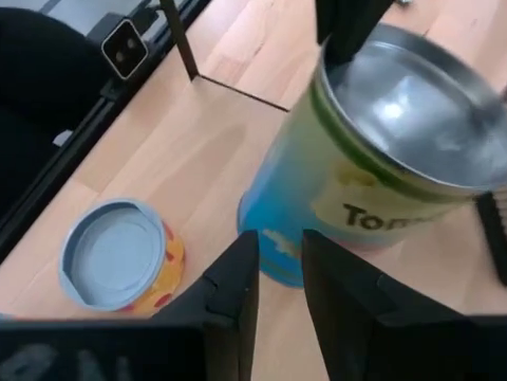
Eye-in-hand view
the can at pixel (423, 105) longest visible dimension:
10.8 cm.
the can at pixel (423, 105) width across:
5.7 cm.
